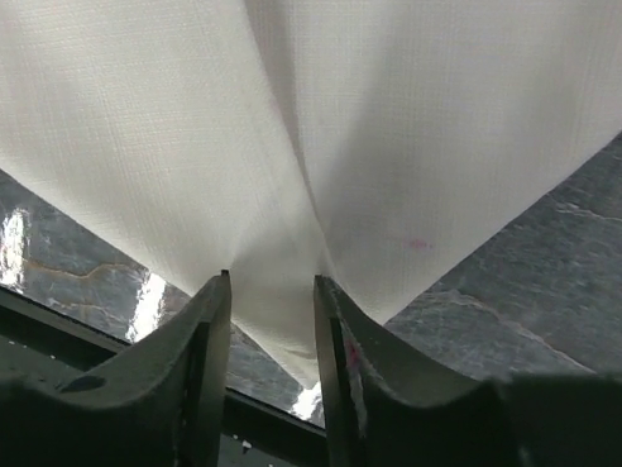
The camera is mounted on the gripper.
1. Camera-to-spot at pixel (138, 327) range?
Roughly 0.181 m
2. Camera-to-spot at pixel (24, 300) range?
Roughly 0.186 m
3. Camera-to-spot at pixel (159, 170) range?
Roughly 0.143 m
4. Camera-to-spot at pixel (297, 129) range?
Roughly 0.133 m
5. Camera-to-spot at pixel (505, 205) range?
Roughly 0.137 m
6. Camera-to-spot at pixel (515, 257) range?
Roughly 0.146 m
